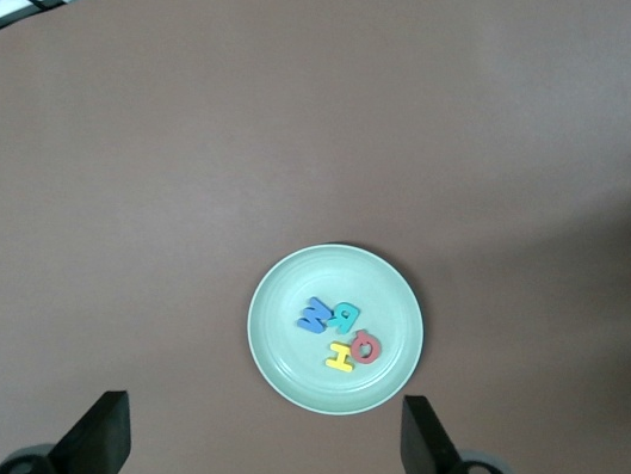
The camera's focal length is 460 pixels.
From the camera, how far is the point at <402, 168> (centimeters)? Somewhere near 53cm.
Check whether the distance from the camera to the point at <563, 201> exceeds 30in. no
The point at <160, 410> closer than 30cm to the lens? no
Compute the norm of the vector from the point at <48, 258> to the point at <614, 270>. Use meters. ~0.68m
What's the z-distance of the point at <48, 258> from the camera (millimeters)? About 588mm.
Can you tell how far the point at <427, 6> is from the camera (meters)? Around 0.51m.
